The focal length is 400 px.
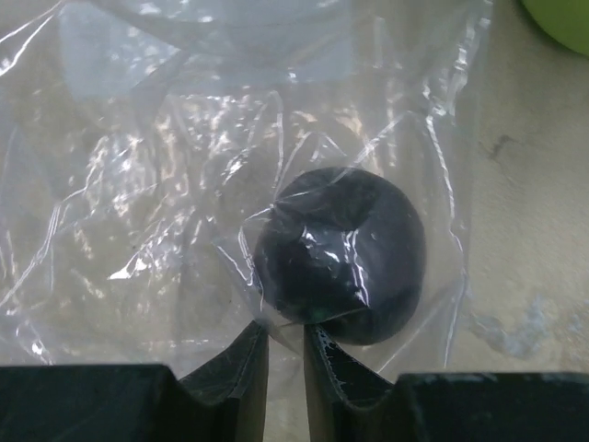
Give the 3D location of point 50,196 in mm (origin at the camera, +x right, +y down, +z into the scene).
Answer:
(-110, -11, 178)

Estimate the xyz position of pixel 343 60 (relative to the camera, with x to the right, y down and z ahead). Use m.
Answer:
(0.021, -0.070, 0.175)

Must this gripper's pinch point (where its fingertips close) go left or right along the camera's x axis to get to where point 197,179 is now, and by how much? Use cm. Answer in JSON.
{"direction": "left", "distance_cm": 4.0}

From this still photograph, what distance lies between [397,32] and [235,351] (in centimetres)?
14.8

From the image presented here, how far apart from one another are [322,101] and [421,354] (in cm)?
12.6

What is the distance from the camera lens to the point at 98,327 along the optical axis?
0.184m

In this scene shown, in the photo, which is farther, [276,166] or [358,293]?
[276,166]

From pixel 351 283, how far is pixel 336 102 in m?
0.088

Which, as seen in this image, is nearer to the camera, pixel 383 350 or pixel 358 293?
pixel 358 293

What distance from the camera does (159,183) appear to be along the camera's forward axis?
0.178m

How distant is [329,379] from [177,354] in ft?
0.409

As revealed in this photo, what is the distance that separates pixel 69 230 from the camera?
17.9 centimetres

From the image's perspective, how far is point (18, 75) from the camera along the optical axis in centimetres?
17.3

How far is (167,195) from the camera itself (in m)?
0.179

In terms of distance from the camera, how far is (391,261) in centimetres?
13.0

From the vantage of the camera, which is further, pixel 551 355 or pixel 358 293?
pixel 551 355

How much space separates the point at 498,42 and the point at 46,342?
0.247 metres

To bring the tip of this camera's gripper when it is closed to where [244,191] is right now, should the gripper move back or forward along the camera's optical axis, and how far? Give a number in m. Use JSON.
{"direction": "forward", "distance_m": 0.033}

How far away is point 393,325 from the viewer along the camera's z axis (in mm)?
131

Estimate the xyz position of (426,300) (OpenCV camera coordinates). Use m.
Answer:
(0.062, 0.037, 0.187)

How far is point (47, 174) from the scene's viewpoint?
0.177m

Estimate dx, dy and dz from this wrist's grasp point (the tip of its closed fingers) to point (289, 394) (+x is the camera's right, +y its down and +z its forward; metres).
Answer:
(0.001, 0.045, 0.044)

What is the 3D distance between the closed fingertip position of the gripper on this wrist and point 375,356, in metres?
0.066

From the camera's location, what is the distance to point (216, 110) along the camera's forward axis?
0.175 m

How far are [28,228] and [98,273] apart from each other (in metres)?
0.037
